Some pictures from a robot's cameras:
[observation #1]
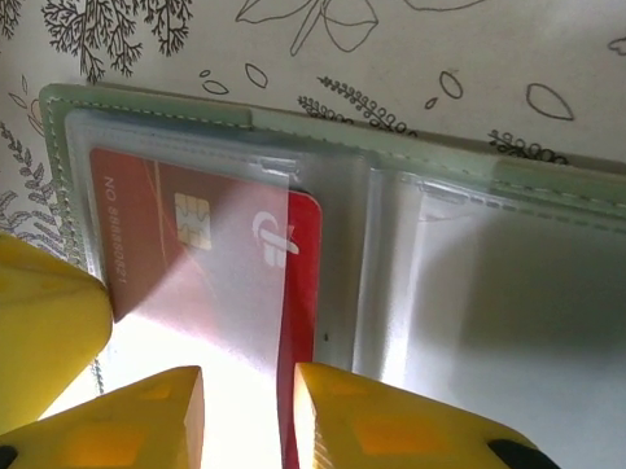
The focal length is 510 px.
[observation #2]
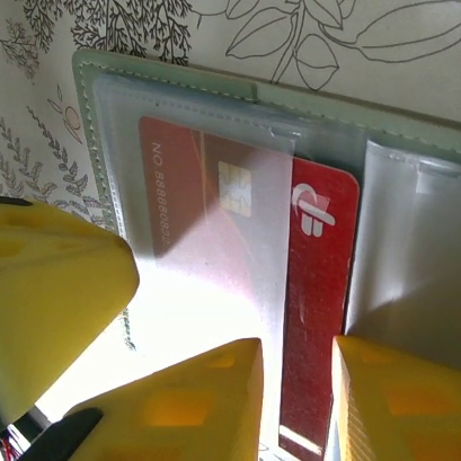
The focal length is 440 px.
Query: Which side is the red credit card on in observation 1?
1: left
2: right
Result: 1
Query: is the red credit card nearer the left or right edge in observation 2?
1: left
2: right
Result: 2
